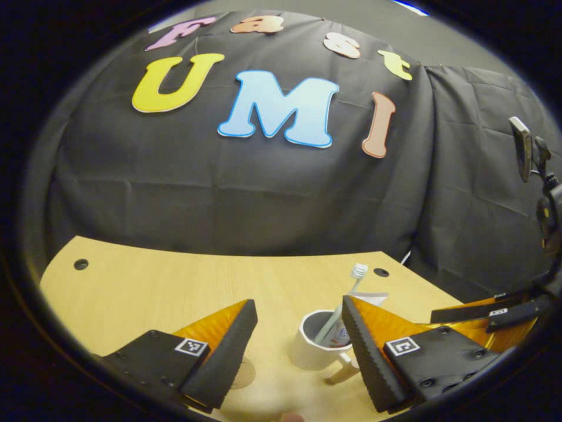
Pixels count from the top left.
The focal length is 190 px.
What is the distance between the camera and point (174,169)? Give it in centimetres. A rough figure will do. Leave out the unit.
=> 57
What is the distance between the camera and point (190,97)? Give it in centimetres. A rough figure will do. Leave out the unit.
=> 49
What is the distance between the camera and point (314,233)? Give it in centimetres. A rough figure will do. Leave out the unit.
=> 76
